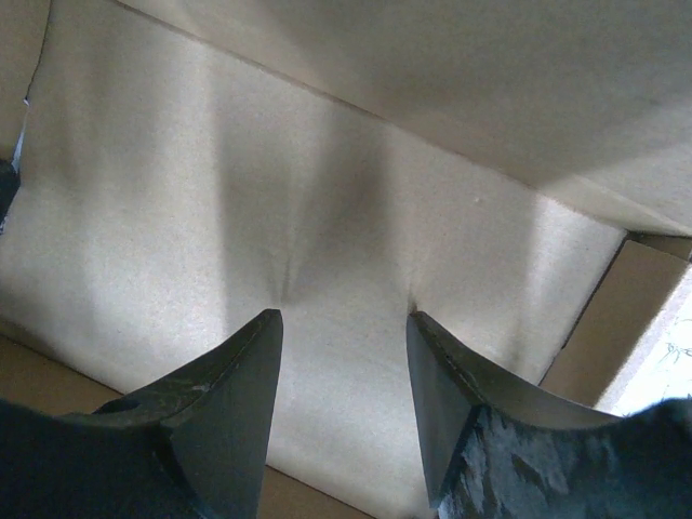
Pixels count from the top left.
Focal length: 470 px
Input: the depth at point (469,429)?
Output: 7.4 cm.
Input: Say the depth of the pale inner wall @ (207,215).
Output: 15.7 cm.
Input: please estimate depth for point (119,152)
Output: 15.6 cm.
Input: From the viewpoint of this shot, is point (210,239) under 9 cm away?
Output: No.
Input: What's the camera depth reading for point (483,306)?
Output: 15.0 cm.
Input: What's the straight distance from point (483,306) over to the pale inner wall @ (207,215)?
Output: 9.6 cm.
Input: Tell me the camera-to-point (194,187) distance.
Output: 15.5 cm.
